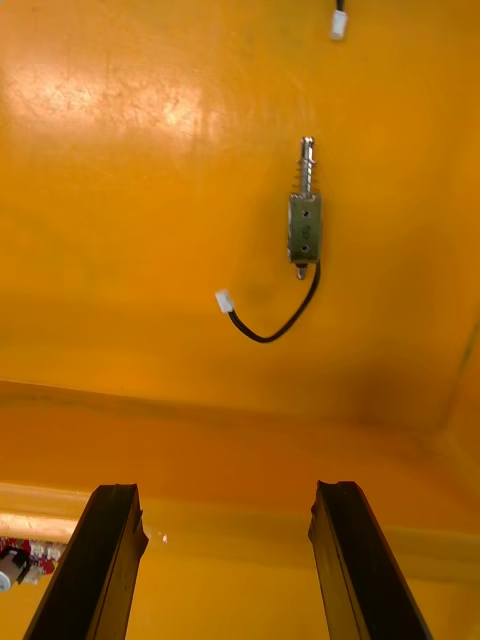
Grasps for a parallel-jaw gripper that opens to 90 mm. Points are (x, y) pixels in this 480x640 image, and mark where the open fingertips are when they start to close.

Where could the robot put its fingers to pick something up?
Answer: [[261, 211], [339, 210]]

